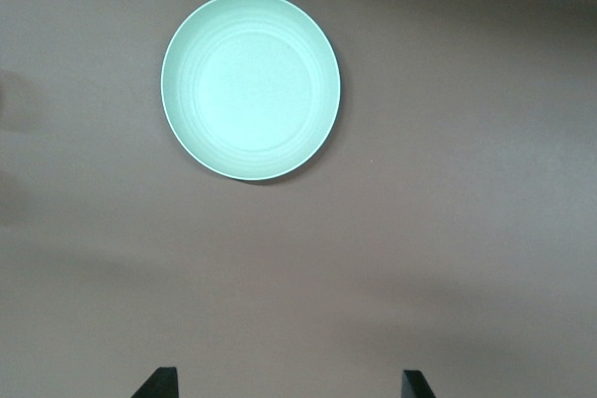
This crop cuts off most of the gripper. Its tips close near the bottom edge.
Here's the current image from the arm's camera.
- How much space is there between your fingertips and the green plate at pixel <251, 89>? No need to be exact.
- 43 cm
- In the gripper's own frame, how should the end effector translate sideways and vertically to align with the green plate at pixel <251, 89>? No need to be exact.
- left: 7 cm, up: 22 cm
